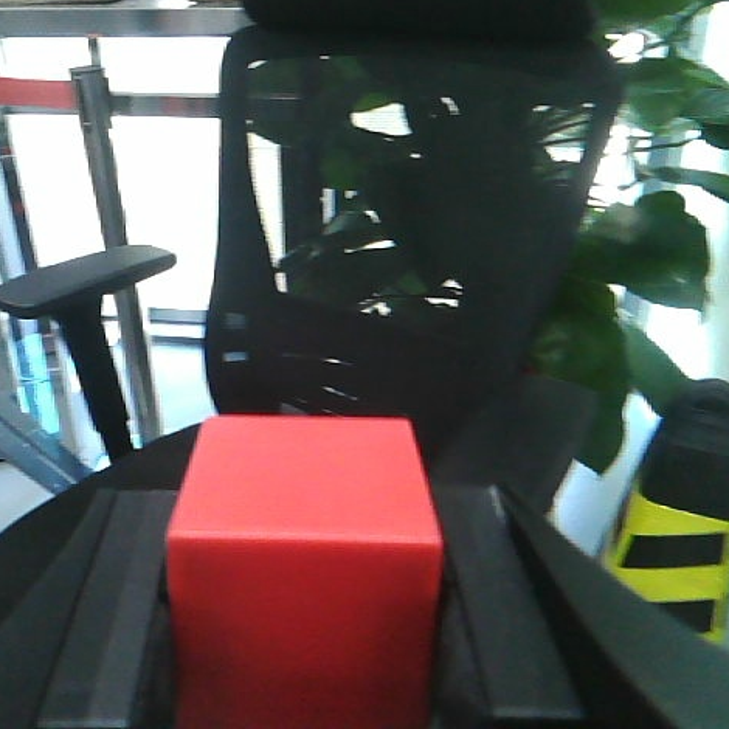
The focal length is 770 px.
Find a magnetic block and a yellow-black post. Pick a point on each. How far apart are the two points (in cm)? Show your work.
Magnetic block: at (304, 568), depth: about 8.2 cm
Yellow-black post: at (673, 529), depth: about 84.9 cm
Offset across the image: about 45.5 cm
Depth offset = 84.9 - 8.2 = 76.7 cm
Total distance = sqrt(offset across the image^2 + depth offset^2) = sqrt(45.5^2 + 76.7^2) = 89.2 cm
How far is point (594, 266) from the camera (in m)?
1.008
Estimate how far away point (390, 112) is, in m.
0.841
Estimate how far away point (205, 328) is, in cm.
102.2
